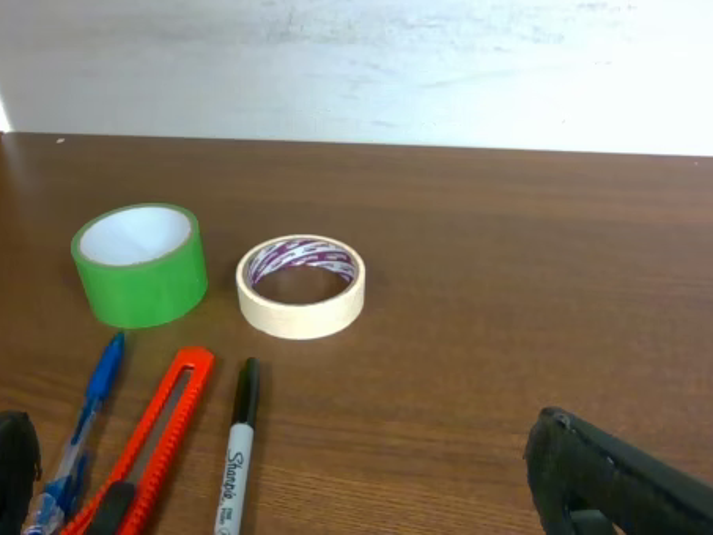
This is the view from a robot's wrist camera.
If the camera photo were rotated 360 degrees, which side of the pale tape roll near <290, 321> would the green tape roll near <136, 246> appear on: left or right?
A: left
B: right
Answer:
A
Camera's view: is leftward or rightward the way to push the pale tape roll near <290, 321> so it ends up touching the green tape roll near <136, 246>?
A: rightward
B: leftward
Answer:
B
